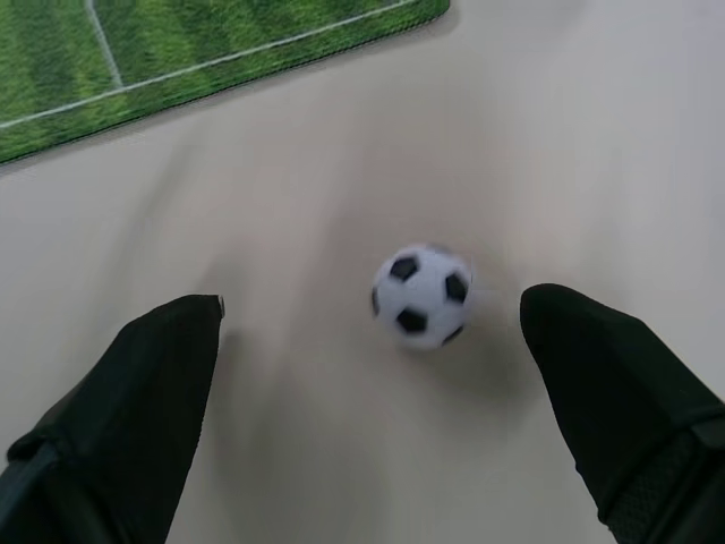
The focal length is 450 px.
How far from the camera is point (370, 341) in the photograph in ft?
0.35

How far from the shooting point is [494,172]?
131mm

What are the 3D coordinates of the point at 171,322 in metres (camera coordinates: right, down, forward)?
(-0.031, 0.009, 0.076)

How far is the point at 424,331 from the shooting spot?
0.291 feet

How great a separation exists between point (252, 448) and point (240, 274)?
44mm

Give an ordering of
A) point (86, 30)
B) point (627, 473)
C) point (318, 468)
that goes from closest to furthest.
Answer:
point (627, 473)
point (318, 468)
point (86, 30)

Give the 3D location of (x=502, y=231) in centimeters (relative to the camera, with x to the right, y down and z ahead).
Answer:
(4.0, -1.1, 12.1)

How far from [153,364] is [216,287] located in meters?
0.05

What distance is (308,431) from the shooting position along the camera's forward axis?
9.9 centimetres

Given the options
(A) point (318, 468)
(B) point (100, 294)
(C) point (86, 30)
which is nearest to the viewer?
(A) point (318, 468)

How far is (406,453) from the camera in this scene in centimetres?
9.6

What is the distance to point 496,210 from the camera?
0.12m

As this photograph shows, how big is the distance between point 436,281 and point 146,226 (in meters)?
0.08

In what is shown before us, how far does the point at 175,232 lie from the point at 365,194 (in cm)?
5.4

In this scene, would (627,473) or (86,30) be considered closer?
(627,473)

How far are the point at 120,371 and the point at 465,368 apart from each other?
2.81 inches

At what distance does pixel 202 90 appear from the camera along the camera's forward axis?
0.480 ft

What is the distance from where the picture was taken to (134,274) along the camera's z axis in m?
0.12

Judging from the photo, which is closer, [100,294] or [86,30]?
[100,294]

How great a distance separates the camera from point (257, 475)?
9.3cm

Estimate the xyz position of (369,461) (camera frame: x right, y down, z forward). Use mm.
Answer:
(3, 41, 96)

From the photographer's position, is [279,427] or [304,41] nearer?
[279,427]

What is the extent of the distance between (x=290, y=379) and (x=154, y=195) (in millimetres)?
69
